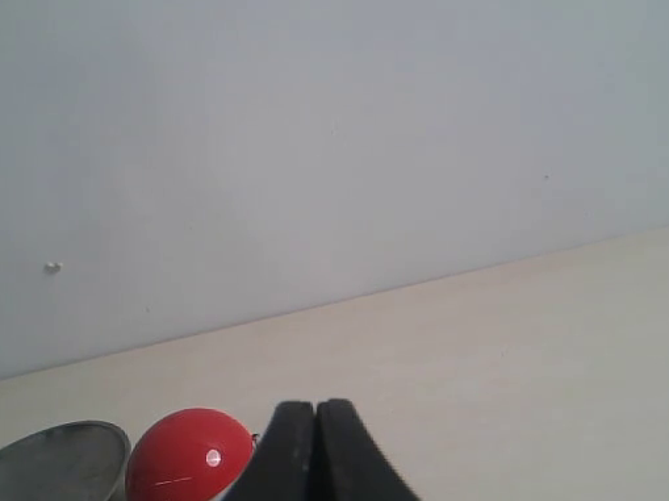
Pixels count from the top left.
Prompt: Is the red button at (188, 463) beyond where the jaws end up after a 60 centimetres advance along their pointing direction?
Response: no

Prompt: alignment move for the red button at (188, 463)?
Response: 7.8 centimetres to the left and 19.8 centimetres down, roughly.

